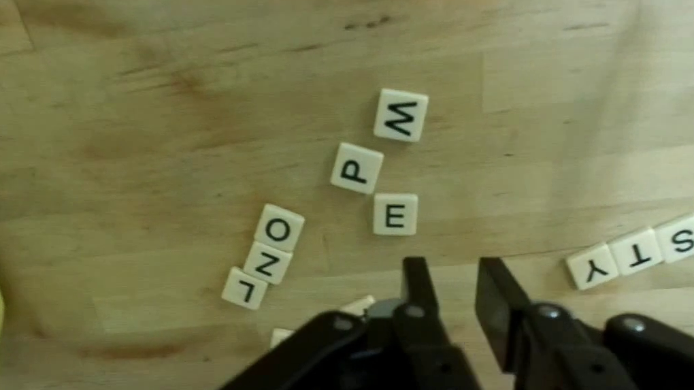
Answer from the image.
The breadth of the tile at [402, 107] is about 1.9 cm.
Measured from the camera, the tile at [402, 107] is 19.7 cm away.
